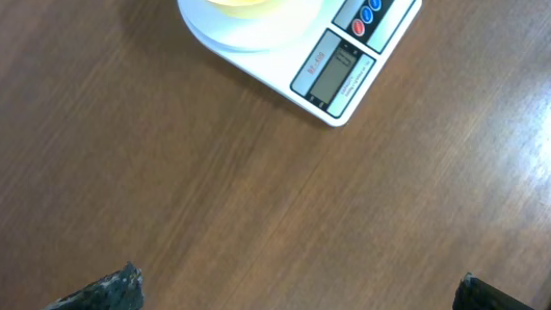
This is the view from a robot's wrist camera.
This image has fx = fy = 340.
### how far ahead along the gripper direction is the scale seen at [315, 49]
Along the tool axis, the scale sits beyond the tool tip by 26.2 cm.

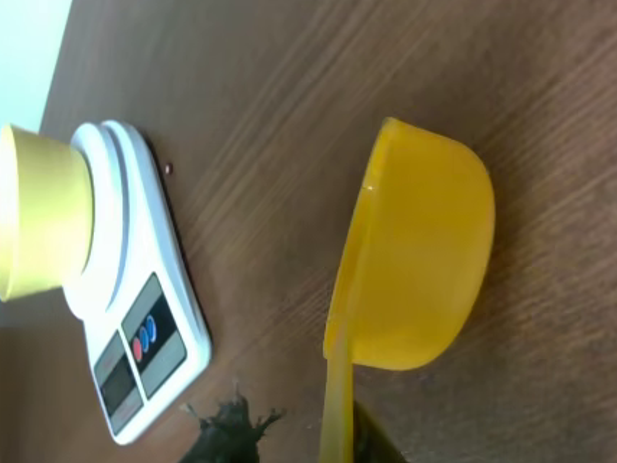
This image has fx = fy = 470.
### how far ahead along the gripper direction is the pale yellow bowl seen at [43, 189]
Along the tool axis, the pale yellow bowl seen at [43, 189] sits beyond the tool tip by 19.8 cm.

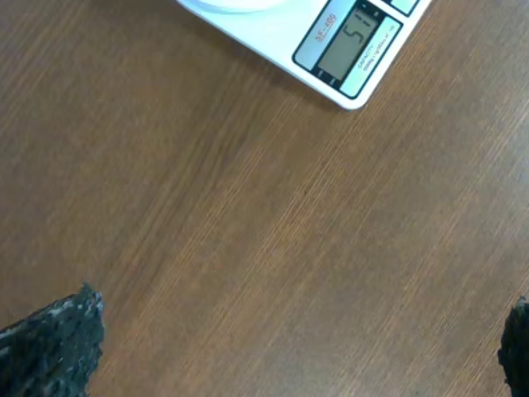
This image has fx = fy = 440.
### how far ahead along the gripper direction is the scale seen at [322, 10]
Along the tool axis, the scale sits beyond the tool tip by 26.2 cm.

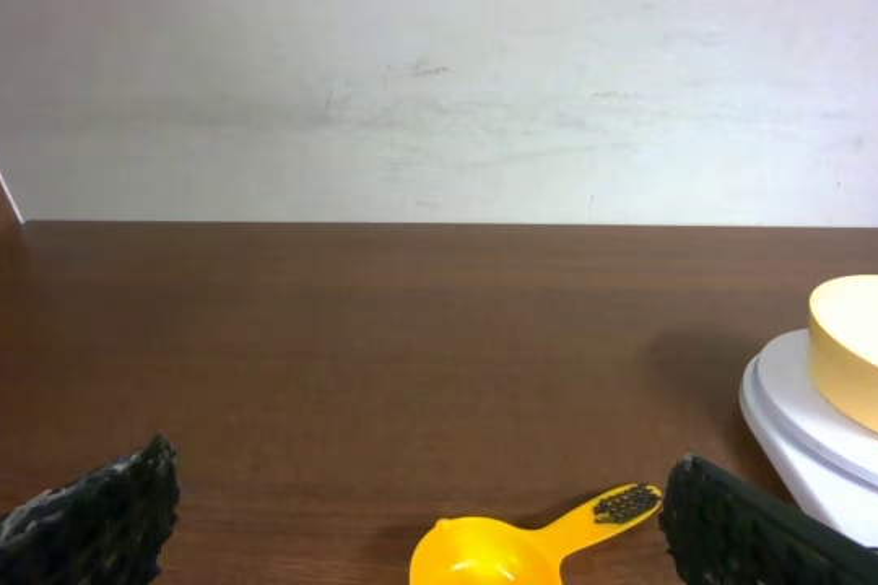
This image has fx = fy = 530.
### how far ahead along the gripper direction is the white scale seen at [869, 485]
Along the tool axis, the white scale sits beyond the tool tip by 12.5 cm.

